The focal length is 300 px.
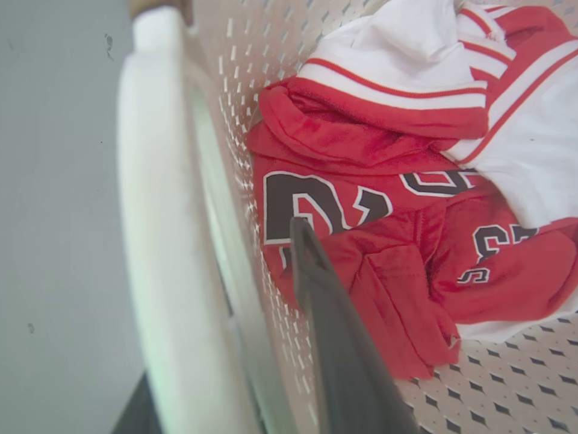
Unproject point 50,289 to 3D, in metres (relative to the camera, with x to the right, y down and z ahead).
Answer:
(-0.331, 0.101, 0.389)

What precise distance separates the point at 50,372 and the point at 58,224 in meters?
0.207

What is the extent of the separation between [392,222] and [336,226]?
0.042m

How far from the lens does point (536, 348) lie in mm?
194

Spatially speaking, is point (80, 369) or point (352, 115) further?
point (80, 369)

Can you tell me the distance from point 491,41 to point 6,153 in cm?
57.0

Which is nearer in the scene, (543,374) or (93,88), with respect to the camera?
(543,374)

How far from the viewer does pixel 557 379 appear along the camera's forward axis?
0.175m

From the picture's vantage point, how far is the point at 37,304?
0.388m

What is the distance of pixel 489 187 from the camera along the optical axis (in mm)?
202

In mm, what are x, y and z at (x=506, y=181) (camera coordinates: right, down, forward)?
(139, -23, 191)

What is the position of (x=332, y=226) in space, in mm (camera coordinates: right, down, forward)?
(28, 6, 197)

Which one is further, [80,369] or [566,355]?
[80,369]

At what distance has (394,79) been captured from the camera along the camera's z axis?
181mm

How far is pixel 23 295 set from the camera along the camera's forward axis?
387 mm

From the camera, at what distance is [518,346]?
0.653 feet

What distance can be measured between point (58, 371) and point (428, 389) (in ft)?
1.535

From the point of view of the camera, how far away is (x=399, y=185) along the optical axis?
0.669 ft

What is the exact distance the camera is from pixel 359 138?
0.629ft

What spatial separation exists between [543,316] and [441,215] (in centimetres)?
9.7

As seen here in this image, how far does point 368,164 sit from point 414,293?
89 mm
